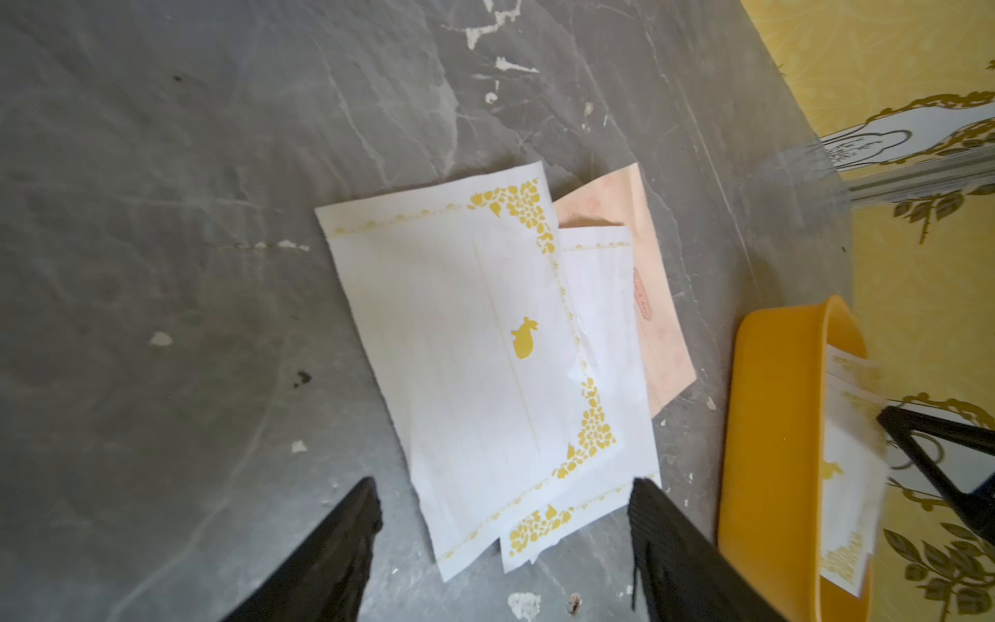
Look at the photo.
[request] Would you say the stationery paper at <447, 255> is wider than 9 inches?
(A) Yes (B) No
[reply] (B)
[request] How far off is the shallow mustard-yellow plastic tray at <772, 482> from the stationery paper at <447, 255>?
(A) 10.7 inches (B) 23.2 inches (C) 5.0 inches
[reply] (A)
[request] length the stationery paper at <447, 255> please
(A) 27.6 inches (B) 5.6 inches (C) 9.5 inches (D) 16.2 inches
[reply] (B)
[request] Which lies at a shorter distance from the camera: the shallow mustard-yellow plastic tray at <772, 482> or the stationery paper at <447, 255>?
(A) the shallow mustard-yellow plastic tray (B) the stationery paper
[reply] (B)
